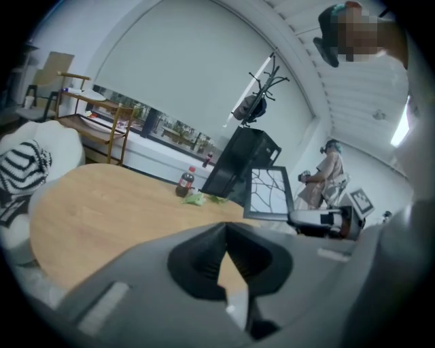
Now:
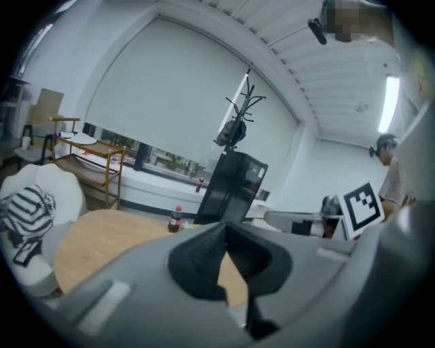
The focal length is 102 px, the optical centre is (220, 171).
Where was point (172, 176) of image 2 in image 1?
[180, 148]
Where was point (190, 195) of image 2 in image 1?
[197, 169]
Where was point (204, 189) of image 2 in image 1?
[211, 166]
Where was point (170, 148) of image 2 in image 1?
[182, 117]
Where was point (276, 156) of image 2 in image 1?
[286, 146]
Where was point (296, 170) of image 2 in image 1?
[303, 164]
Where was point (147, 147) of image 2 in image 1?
[156, 115]
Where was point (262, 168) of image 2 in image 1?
[276, 151]
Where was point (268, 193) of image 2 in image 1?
hidden
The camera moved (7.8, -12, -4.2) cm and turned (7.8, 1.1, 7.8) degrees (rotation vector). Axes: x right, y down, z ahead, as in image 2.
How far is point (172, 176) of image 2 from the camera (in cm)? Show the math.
In image 1: (180, 148)
Lens distortion: small
Without the rotation = (180, 148) rotated by (-7.8, -1.1, -7.8) degrees = (177, 168)
Disparity in y = 168 − 176 = -8 px, too small to triangulate
Estimated depth ≈ 131.2 cm
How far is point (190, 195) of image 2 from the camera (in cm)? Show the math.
In image 1: (197, 169)
Lens distortion: small
Without the rotation = (197, 169) rotated by (-7.8, -1.1, -7.8) degrees = (196, 186)
Disparity in y = 186 − 195 = -9 px, too small to triangulate
Estimated depth ≈ 119.5 cm
